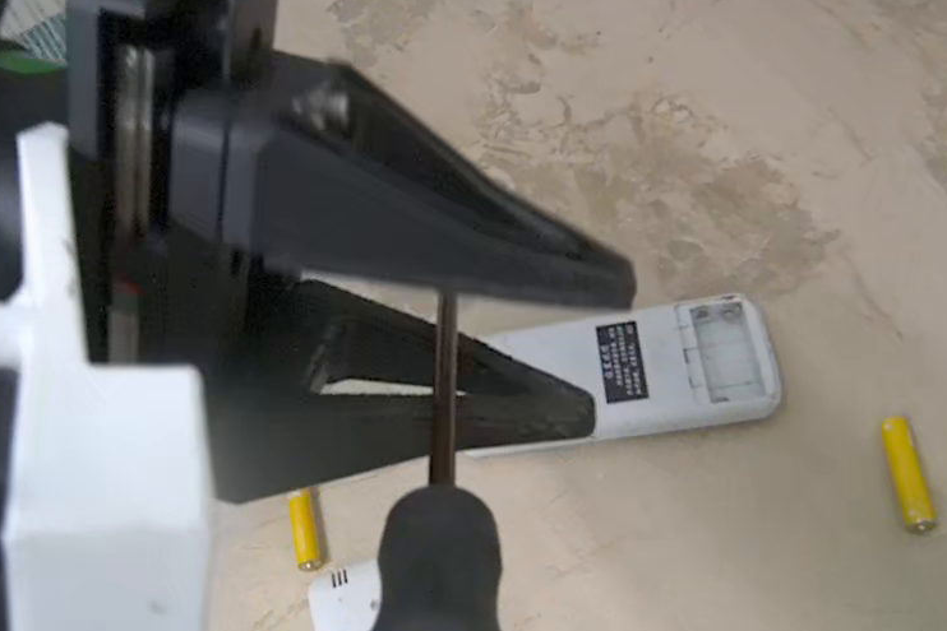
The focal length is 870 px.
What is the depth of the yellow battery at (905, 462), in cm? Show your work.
Physical span ~ 4.2 cm
Endpoints: (893, 417), (924, 532)
Span in pixels = sqrt((924 - 893)**2 + (532 - 417)**2) = 119 px
Depth = focal length * physical span / span in pixels = 870 * 4.2 / 119 = 30.7 cm
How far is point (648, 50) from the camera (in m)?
0.48
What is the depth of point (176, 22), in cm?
14.8
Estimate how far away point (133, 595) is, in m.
0.09
